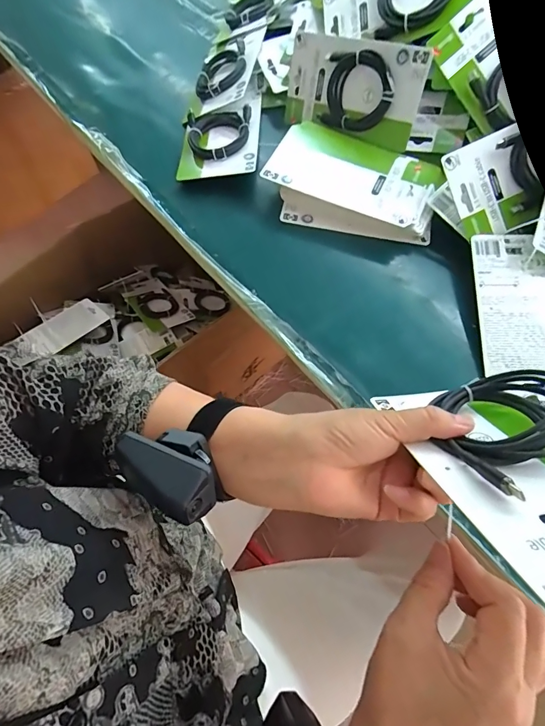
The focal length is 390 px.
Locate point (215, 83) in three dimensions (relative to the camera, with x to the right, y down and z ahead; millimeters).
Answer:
(-81, -393, 552)

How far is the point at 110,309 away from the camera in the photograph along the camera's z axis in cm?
85.5

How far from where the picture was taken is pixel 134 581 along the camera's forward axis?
23.6 centimetres

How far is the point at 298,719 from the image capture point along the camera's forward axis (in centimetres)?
25.7

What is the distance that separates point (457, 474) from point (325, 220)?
0.350 m

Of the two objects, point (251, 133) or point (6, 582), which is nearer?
point (6, 582)

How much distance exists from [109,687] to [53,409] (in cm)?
16.2

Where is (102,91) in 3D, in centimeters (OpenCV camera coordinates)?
(-24.5, -39.0, 56.4)

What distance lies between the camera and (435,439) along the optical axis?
24.7 centimetres

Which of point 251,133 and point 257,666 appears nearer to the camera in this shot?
point 257,666

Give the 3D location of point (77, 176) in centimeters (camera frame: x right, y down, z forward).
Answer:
(-72.8, -69.8, 146.8)

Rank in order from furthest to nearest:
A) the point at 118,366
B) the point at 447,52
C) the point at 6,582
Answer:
the point at 447,52 > the point at 118,366 > the point at 6,582

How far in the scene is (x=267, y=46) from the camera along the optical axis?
56.0 cm

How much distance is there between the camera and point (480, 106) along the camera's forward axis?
42.8 centimetres

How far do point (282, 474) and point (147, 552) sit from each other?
0.112m

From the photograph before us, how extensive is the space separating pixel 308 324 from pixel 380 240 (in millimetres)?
151

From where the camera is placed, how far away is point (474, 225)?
1.408ft

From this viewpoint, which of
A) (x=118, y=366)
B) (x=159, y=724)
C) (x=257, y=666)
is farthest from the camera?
(x=257, y=666)

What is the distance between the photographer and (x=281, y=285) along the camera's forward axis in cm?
44.9

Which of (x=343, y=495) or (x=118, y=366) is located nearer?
(x=343, y=495)

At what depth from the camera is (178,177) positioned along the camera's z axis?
0.493 m

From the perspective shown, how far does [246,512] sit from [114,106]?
604 millimetres

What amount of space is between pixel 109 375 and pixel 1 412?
7.3 centimetres
